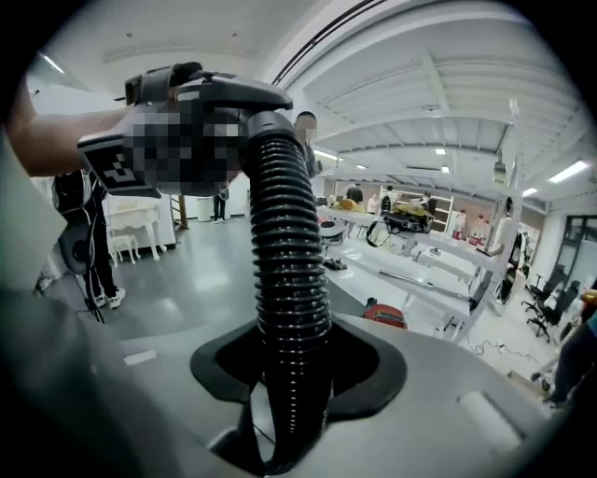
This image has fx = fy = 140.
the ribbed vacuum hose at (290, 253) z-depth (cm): 8.1
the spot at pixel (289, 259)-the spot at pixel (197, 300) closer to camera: spot at pixel (289, 259)
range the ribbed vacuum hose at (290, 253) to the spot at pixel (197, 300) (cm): 142.3
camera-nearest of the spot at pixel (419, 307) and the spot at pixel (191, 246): spot at pixel (419, 307)
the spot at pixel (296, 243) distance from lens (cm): 8.2
